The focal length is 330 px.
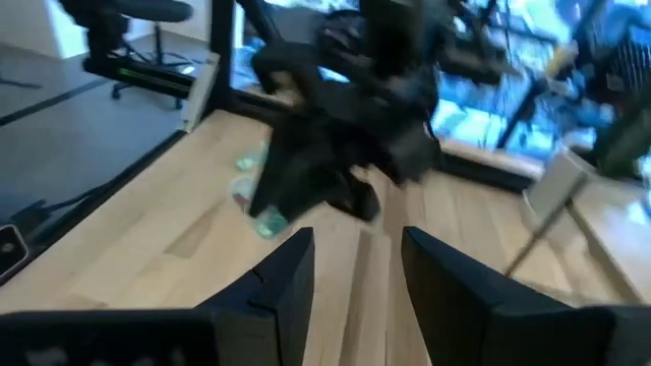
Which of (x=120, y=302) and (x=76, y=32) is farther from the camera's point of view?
(x=76, y=32)

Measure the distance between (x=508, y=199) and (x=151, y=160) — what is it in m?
0.615

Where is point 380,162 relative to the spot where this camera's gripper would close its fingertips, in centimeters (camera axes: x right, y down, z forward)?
(2.8, -3.5, 15.3)

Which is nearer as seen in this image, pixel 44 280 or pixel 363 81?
pixel 363 81

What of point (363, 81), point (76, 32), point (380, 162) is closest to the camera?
point (363, 81)

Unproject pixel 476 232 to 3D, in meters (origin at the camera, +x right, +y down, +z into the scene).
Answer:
(0.227, 0.078, 0.516)

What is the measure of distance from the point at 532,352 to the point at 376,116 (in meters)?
0.215

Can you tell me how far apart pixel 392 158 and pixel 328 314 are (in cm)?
18.7

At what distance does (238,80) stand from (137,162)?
10.21 inches

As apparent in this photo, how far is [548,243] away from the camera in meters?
0.535

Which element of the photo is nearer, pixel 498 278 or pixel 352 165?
pixel 498 278

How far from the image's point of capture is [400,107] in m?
0.263

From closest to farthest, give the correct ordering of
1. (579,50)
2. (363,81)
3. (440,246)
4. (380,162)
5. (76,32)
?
1. (440,246)
2. (363,81)
3. (380,162)
4. (579,50)
5. (76,32)

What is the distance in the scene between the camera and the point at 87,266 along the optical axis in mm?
326

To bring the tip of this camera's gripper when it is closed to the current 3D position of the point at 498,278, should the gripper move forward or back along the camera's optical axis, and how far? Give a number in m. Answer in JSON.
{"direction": "back", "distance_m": 0.040}

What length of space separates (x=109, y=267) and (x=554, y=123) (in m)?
3.484

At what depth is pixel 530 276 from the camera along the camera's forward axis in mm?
463

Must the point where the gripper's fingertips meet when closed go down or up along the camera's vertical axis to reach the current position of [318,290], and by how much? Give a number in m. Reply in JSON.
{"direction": "down", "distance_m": 0.102}

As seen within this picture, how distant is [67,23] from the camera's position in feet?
7.514

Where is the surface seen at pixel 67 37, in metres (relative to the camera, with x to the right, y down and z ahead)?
(-1.892, -1.040, 2.326)

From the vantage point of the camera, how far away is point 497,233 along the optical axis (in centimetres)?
52.6

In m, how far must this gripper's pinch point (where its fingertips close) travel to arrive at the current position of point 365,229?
0.361

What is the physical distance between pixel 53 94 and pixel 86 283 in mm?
2344

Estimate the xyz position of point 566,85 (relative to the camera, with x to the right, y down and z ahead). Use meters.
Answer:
(1.383, -0.572, 1.930)

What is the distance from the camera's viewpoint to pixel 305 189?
0.253 meters

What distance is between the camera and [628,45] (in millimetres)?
1735

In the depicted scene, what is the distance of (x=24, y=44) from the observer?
2307mm
